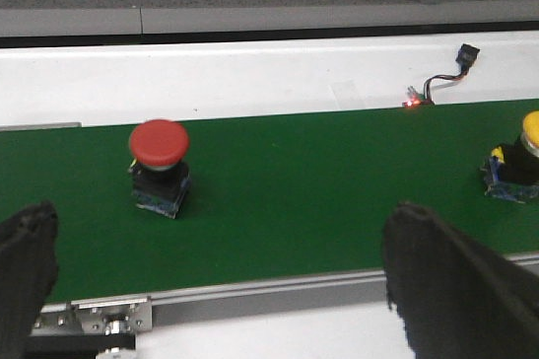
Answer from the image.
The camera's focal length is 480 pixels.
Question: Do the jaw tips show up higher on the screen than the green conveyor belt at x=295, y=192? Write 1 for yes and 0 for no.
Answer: 0.

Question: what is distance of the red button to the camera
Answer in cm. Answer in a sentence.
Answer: The z-distance from the camera to the red button is 32.7 cm.

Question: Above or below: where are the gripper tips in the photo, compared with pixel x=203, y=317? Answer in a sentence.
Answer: In the photo, the gripper tips are above pixel x=203, y=317.

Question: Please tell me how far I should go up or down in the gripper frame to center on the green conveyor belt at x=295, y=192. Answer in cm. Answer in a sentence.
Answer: The up/down offset of the green conveyor belt at x=295, y=192 from the tool axis, in gripper coordinates, is 11.2 cm down.

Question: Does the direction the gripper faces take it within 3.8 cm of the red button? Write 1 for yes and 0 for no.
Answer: 0

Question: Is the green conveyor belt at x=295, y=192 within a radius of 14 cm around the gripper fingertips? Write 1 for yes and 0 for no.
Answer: 0

